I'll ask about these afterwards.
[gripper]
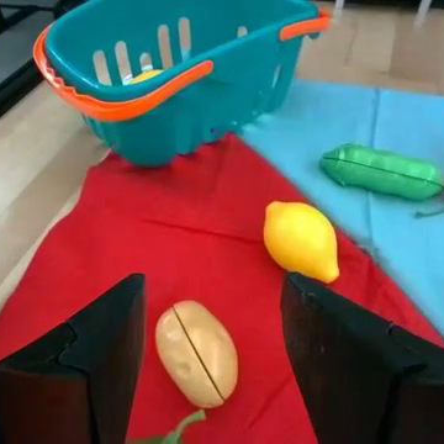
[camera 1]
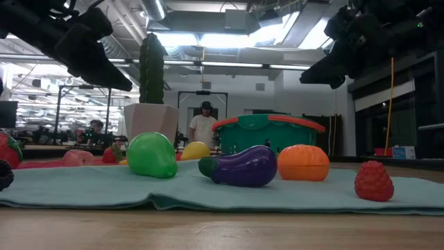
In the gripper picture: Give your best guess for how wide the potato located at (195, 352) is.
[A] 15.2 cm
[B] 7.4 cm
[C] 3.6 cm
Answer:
C
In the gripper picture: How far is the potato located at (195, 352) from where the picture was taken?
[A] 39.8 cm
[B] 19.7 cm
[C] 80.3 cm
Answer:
B
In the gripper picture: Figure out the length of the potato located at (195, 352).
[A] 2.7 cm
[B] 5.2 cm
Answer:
B
